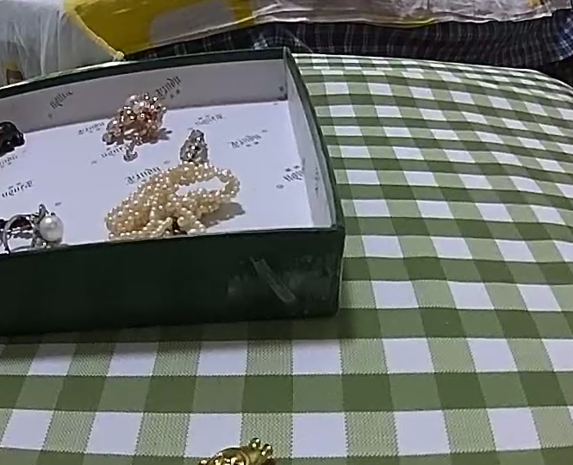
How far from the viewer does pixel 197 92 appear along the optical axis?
331 mm

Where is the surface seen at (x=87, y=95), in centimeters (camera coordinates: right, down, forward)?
(-12.6, -9.6, 32.6)

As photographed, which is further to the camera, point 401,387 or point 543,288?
point 543,288

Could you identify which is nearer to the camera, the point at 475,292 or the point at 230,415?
the point at 230,415

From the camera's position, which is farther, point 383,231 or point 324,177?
point 383,231

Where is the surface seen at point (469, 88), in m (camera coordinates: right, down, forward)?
(0.133, -0.109, 0.359)

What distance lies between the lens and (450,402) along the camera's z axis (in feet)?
0.470

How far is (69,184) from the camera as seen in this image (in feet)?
0.844

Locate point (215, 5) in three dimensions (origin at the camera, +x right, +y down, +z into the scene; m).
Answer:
(-0.071, -0.271, 0.578)

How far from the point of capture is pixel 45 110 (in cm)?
32.7

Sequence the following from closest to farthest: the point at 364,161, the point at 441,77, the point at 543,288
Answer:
the point at 543,288, the point at 364,161, the point at 441,77

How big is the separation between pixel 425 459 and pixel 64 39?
52.4 centimetres

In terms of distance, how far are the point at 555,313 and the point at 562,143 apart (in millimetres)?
178

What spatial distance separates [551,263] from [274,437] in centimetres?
13.9

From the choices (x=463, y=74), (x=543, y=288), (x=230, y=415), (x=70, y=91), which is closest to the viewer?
(x=230, y=415)

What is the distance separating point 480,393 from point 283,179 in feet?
0.451

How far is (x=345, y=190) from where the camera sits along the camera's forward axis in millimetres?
242

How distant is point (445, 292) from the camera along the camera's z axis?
0.184 metres

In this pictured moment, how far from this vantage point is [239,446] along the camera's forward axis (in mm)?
128

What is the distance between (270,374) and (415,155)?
167 millimetres

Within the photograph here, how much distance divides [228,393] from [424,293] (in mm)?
80

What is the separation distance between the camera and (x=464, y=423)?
0.137 meters

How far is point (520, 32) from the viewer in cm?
102.2
